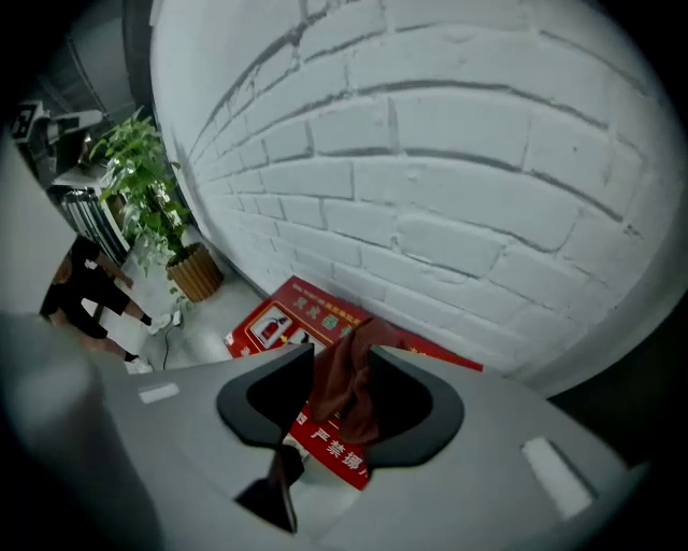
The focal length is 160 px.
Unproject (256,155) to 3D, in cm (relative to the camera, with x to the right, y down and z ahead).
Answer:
(-17.3, -23.0, 25.6)

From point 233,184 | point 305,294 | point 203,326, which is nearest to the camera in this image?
point 305,294

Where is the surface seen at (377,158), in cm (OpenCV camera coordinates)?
(3.5, -11.7, 14.6)

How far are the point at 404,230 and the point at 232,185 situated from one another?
515 mm

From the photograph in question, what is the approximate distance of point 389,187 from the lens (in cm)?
15.9

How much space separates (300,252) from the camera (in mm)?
370

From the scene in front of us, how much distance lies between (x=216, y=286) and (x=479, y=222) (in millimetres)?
1654

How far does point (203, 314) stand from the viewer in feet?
3.330

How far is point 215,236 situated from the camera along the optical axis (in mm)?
1175

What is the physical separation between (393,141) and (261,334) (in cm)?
30.5

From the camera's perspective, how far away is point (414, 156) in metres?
0.124

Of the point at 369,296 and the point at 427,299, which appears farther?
the point at 369,296

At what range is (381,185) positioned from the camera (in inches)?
6.43

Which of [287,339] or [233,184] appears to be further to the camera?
[233,184]

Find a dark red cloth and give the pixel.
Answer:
(346, 393)

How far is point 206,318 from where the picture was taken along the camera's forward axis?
99.4cm

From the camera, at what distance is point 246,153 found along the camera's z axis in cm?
26.9
